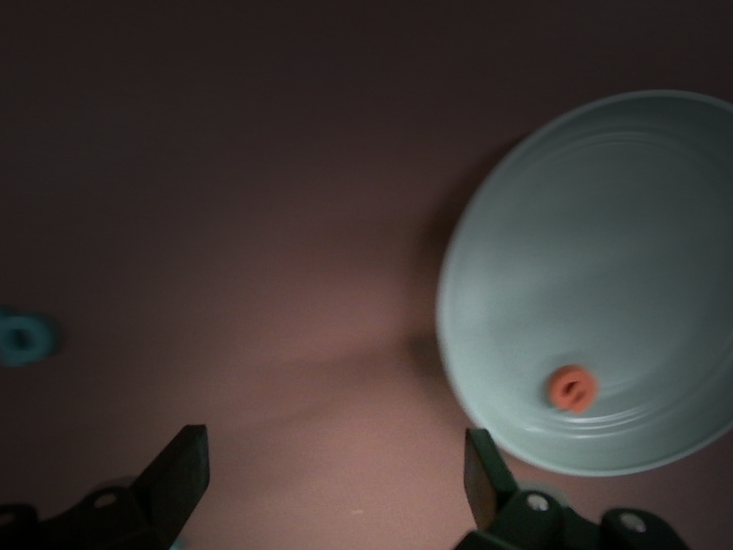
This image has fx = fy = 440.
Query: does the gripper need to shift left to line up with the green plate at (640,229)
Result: no
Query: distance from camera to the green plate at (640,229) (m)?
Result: 0.237
